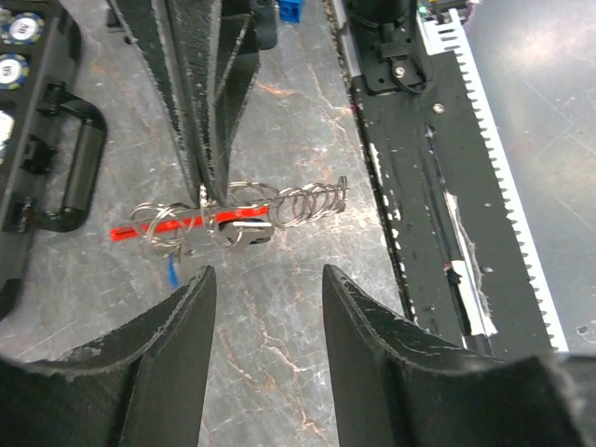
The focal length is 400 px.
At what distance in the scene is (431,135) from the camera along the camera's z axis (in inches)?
16.41

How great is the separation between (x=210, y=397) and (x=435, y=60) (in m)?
0.408

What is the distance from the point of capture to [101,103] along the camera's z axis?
430 mm

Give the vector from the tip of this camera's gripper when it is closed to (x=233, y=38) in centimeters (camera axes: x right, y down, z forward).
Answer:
(-1.5, -9.3, 1.1)

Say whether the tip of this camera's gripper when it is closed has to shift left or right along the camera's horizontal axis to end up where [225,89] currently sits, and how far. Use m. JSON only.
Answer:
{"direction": "left", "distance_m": 0.020}

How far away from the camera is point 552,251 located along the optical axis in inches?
15.48

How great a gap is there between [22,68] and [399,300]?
43.0 centimetres

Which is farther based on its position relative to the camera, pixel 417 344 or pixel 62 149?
pixel 62 149

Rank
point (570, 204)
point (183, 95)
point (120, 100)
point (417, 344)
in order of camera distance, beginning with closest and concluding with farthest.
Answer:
point (417, 344)
point (183, 95)
point (570, 204)
point (120, 100)

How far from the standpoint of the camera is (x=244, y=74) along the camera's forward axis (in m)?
0.180

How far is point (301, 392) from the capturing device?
0.369 m

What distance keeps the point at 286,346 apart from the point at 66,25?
0.395 metres

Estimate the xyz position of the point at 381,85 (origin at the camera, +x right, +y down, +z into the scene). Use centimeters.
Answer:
(8.6, -14.3, 42.4)

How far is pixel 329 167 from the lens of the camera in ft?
1.357

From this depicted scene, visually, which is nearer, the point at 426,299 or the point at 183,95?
the point at 183,95

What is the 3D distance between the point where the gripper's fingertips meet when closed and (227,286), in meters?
0.250

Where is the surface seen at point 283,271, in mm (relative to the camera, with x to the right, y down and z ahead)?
(-15, 47, 391)

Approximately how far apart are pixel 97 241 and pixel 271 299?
18.7 cm

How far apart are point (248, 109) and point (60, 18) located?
0.211 m

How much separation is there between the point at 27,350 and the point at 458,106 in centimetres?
49.6

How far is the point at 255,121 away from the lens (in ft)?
1.393

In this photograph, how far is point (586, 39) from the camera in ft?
1.443

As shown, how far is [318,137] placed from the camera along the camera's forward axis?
0.420m

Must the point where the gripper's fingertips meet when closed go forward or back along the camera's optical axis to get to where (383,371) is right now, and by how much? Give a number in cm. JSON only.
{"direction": "back", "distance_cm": 8.1}

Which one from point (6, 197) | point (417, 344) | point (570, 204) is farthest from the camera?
point (570, 204)

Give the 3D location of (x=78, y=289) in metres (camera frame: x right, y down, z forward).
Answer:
(-0.219, 0.066, 0.388)

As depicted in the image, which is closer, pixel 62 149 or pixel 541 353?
pixel 541 353
